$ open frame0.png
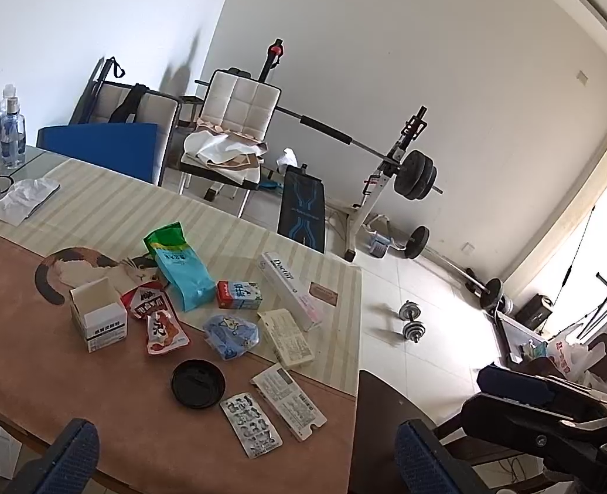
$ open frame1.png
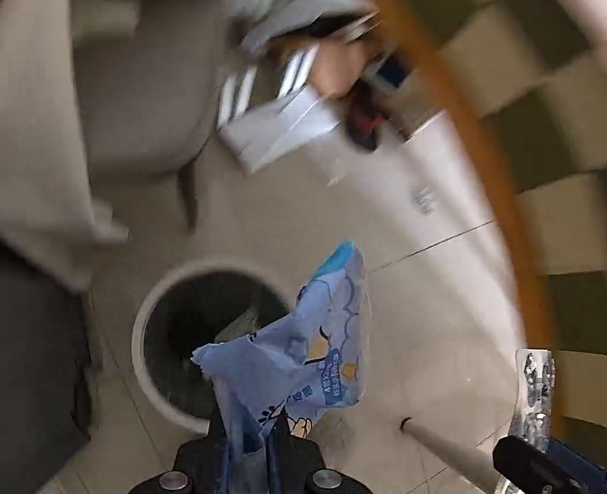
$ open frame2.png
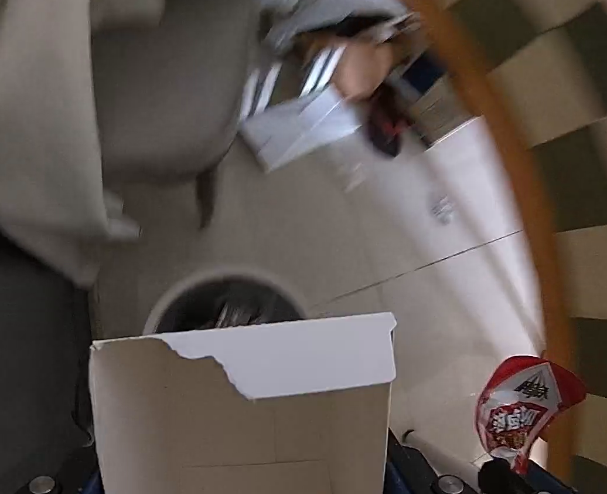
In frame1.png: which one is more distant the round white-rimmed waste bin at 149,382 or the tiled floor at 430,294 the tiled floor
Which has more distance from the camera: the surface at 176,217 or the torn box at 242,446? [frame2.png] the surface at 176,217
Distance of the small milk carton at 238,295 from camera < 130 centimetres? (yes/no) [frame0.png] yes
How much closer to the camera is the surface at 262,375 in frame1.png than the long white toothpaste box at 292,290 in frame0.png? 69 centimetres
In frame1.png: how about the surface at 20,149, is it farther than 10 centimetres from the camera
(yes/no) yes
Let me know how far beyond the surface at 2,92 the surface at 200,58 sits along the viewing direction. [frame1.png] 15 centimetres
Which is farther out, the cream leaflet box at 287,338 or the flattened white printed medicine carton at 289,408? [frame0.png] the cream leaflet box
